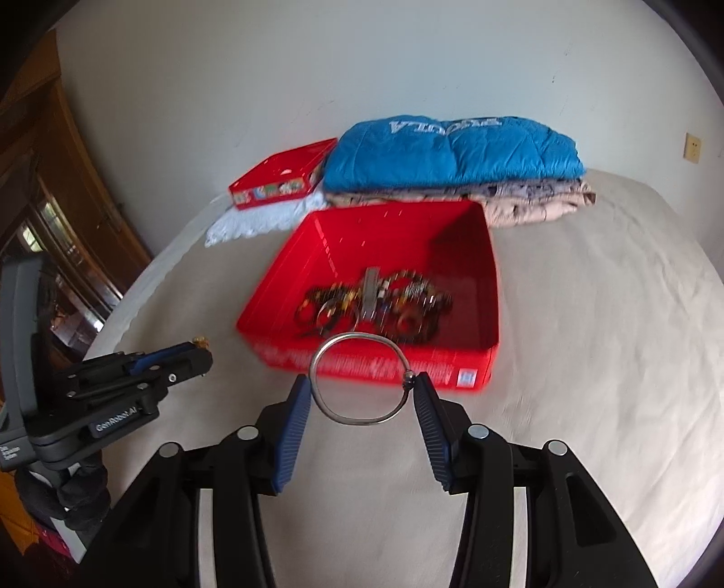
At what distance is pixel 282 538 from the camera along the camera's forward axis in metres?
0.174

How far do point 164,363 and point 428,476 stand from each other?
216 mm

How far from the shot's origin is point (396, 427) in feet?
0.752

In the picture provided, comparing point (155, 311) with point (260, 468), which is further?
point (155, 311)

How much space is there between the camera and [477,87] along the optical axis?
0.461m

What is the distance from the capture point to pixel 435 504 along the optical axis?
6.89 inches

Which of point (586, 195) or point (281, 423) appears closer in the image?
point (281, 423)

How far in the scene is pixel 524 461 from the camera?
0.066m

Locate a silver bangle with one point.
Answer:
(359, 377)

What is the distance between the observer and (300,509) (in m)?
0.192

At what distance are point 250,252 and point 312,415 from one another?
1.197ft

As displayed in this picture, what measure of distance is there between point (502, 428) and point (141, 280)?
0.863 metres

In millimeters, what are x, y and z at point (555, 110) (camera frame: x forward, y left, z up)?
(420, -473, 482)

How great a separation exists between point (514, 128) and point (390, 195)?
0.267m

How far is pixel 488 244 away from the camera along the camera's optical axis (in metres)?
0.273

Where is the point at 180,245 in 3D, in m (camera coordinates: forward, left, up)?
(0.665, 0.521, 0.180)

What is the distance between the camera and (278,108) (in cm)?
62.1
